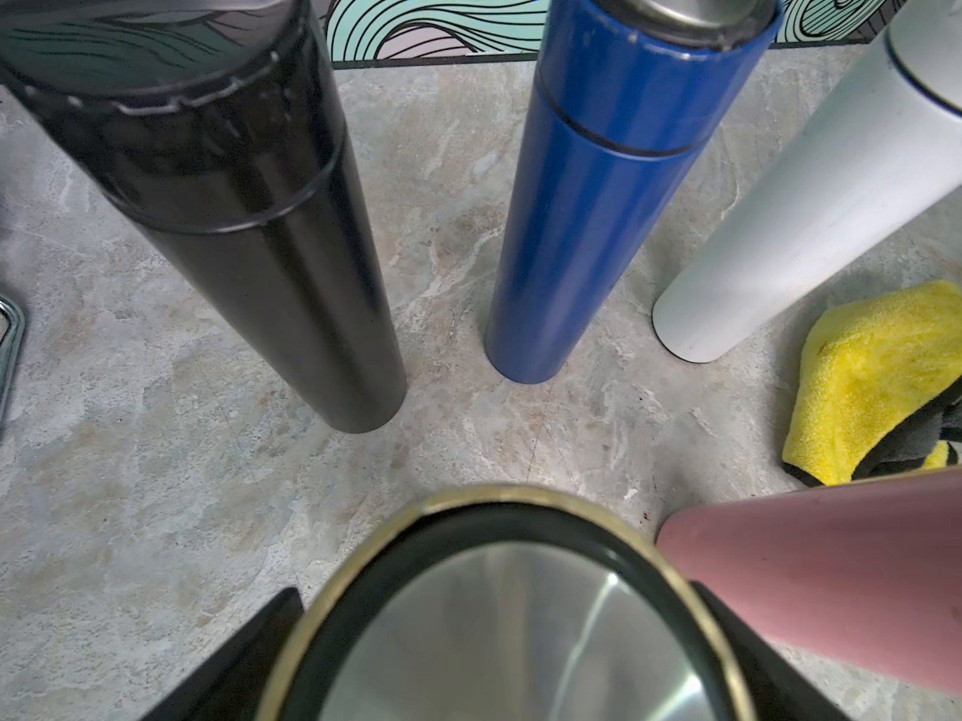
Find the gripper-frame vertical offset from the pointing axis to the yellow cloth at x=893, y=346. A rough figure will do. down: 28mm
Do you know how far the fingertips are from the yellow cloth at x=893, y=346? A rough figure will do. approximately 347mm
